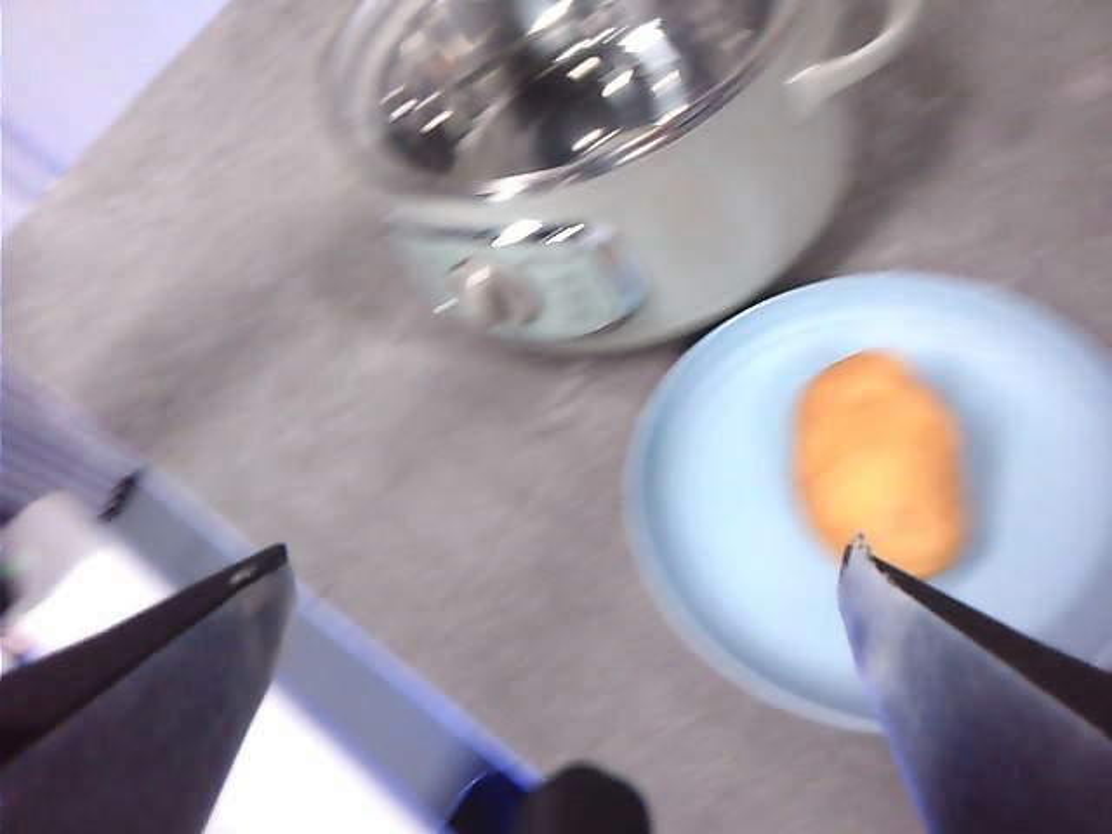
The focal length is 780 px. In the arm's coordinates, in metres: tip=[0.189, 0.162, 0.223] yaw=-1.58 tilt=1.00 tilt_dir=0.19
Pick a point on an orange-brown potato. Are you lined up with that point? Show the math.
Orange-brown potato: at (878, 438)
Where the gripper would land if lowered vertically: (731, 783)
Offset right in the image ≈ 0.073 m
Offset up in the image ≈ 0.102 m
Image right, in the arm's axes = (cos(yaw), sin(yaw)) = (cos(-1.58), sin(-1.58)) = (-0.009, -1.000)
Image up, in the arm's axes = (-sin(yaw), cos(yaw)) = (1.000, -0.009)
Move = offset right × image right + offset up × image up = 0.073 × (-0.009, -1.000) + 0.102 × (1.000, -0.009) = (0.101, -0.074) m
New position = tip + move = (0.189, 0.162) + (0.101, -0.074) = (0.290, 0.088) m
Length of the move = √(0.101² + (-0.074)²) = 0.125 m
Lined up (within 0.02 m)? 0.125 ≥ 0.02, so no
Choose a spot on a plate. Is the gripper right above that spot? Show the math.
Plate: at (732, 560)
Where the gripper would land if lowered vertically: (731, 783)
Offset right in the image ≈ 0.011 m
Offset up in the image ≈ 0.086 m
Image right, in the arm's axes = (cos(yaw), sin(yaw)) = (cos(-1.58), sin(-1.58)) = (-0.009, -1.000)
Image up, in the arm's axes = (-sin(yaw), cos(yaw)) = (1.000, -0.009)
Move = offset right × image right + offset up × image up = 0.011 × (-0.009, -1.000) + 0.086 × (1.000, -0.009) = (0.086, -0.012) m
New position = tip + move = (0.189, 0.162) + (0.086, -0.012) = (0.275, 0.150) m
Length of the move = √(0.086² + (-0.012)²) = 0.087 m
Lined up (within 0.02 m)? 0.087 ≥ 0.02, so no
